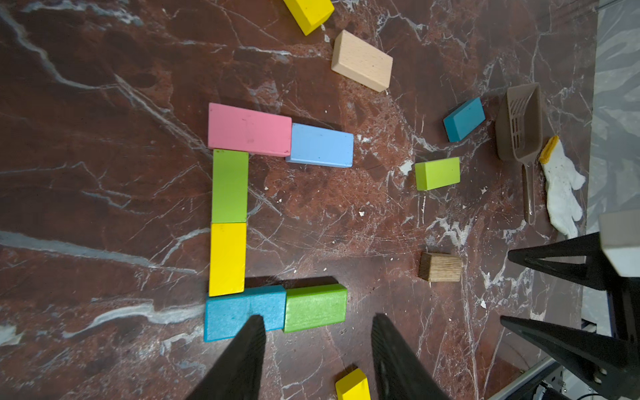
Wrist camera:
how about the brown slotted scoop @ x=518, y=121, up or down from the gripper axis in the gripper cam? -> up
Is the gripper to the left of the blue block @ x=230, y=310 in the image? Answer yes or no. -> No.
The gripper tips — how far from the green block @ x=316, y=304, in cm? -> 11.0
